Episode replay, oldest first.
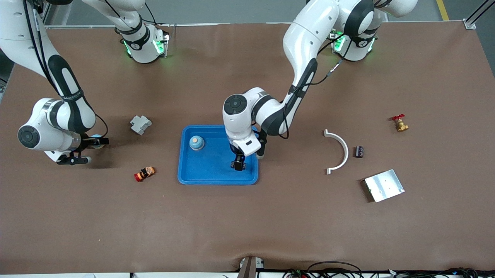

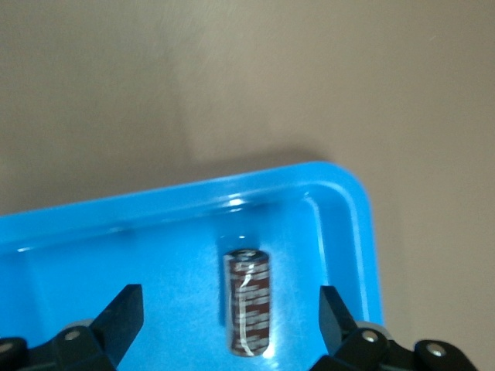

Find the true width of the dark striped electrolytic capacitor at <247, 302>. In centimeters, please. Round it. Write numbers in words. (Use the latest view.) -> three centimetres
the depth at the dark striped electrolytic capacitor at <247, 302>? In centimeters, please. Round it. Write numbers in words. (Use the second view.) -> eighteen centimetres
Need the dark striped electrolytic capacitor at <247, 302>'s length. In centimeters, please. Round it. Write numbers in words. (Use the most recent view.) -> seven centimetres
